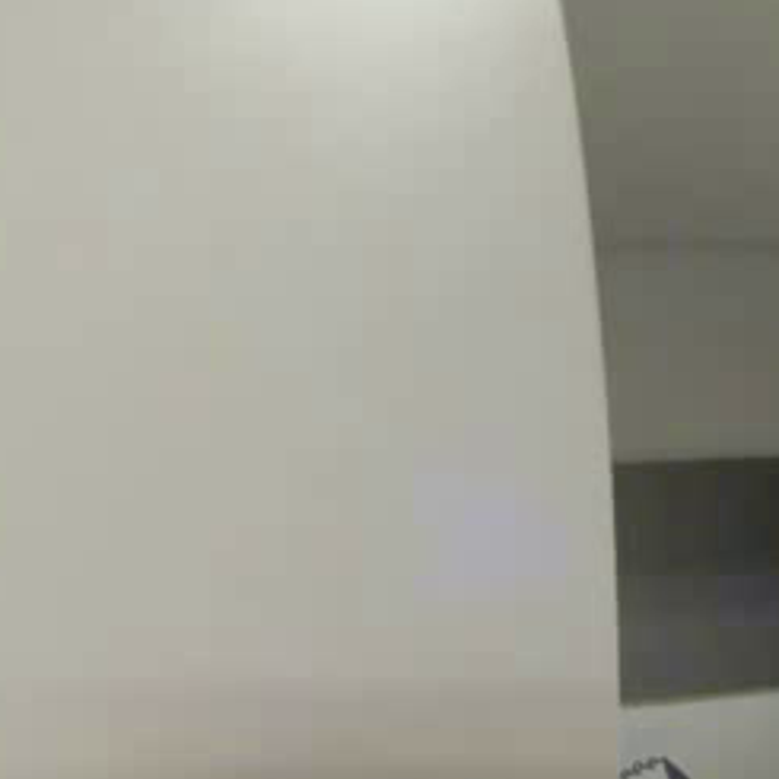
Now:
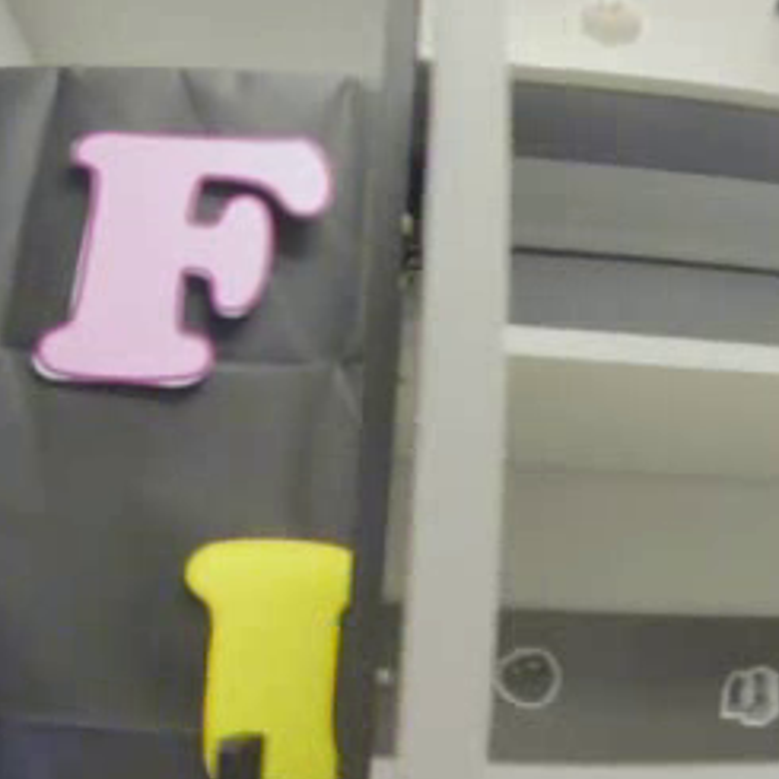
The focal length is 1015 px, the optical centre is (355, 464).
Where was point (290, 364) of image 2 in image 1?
hidden
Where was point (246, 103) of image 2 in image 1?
out of view
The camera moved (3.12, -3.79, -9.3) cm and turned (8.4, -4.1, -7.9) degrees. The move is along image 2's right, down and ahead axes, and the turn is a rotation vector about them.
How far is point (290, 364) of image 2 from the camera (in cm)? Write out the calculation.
Same point in image 1: hidden, so can't triangulate
Depth by eye: about 76.5 cm
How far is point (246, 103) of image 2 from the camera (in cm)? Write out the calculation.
Same point in image 1: out of view, so can't triangulate
Depth by eye: about 82.9 cm
